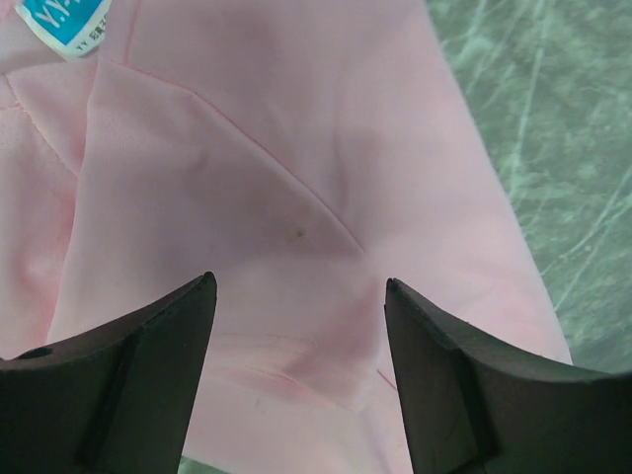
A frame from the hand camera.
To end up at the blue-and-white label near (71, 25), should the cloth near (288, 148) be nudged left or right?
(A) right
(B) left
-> B
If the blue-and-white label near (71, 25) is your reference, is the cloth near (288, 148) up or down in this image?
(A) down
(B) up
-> A
